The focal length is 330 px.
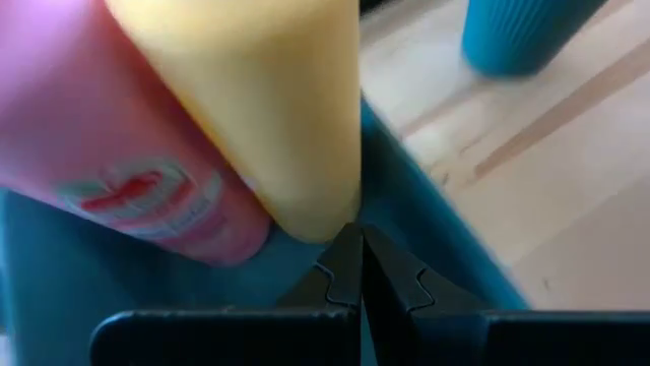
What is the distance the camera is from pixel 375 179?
0.171 m

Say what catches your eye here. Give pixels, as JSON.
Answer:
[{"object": "smooth yellow bottle", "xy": [269, 93]}]

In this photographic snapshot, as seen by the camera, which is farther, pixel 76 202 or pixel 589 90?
pixel 589 90

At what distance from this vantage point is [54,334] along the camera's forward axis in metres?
0.107

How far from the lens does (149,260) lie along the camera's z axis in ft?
0.541

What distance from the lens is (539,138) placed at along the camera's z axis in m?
0.185

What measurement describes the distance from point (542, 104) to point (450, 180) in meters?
0.076

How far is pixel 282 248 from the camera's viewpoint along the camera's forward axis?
0.173 m

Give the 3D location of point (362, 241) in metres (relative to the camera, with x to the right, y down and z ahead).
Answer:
(0.009, 0.015, 0.089)

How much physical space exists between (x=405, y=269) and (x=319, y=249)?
0.339 feet

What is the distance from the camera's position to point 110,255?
145 mm

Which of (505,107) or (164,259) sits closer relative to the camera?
(164,259)

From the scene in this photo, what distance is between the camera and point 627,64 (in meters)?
0.196

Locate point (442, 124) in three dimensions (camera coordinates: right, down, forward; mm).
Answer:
(68, -36, 194)

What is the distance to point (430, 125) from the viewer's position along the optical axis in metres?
0.195

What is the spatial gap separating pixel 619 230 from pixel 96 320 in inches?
9.36

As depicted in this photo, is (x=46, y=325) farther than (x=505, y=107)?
No

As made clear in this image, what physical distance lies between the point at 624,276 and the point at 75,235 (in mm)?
245
